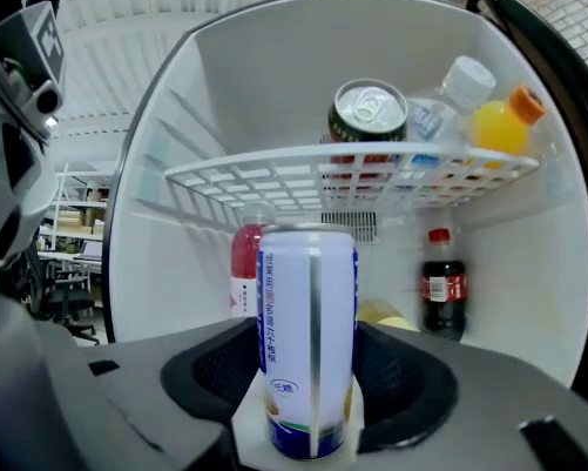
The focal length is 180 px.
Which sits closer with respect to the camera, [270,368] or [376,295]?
[270,368]

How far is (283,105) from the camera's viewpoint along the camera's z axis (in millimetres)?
268

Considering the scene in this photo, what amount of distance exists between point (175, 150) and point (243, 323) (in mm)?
184

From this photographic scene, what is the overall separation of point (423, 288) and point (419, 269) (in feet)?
0.117

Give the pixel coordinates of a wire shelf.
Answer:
(289, 177)

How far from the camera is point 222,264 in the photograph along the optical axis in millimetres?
239

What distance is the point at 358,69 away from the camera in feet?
0.629

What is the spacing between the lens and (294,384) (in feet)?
0.222

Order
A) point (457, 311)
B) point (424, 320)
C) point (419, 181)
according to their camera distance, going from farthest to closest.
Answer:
point (424, 320), point (457, 311), point (419, 181)

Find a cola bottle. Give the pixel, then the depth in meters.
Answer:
[445,271], 0.184 meters

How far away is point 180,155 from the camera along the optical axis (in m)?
0.168

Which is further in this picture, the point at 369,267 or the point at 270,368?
the point at 369,267

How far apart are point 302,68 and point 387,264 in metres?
0.327

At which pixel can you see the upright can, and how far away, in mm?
(309, 311), 69 mm

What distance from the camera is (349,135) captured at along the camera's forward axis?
117 mm

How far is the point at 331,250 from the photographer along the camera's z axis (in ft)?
0.240

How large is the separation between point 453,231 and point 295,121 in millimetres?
334

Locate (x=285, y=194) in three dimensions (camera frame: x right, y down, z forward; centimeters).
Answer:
(-1.0, -4.8, 20.3)

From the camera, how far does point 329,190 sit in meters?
0.187

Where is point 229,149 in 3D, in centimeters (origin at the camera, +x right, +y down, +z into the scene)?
(-10.3, -13.3, 25.6)
